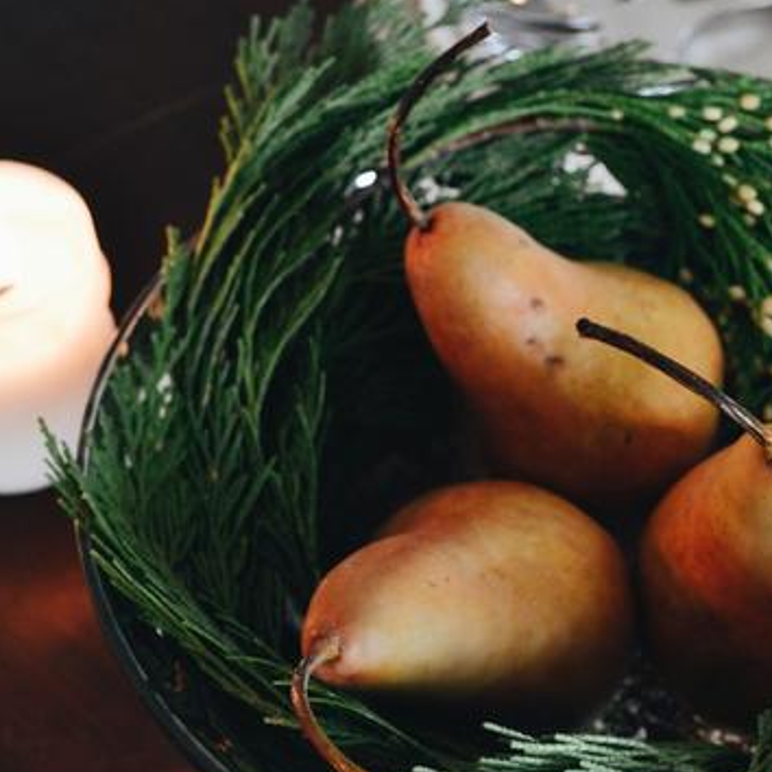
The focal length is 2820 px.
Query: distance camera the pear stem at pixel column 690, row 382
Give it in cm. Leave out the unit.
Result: 60.7
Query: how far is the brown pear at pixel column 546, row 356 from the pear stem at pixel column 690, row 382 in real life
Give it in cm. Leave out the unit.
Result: 7.0
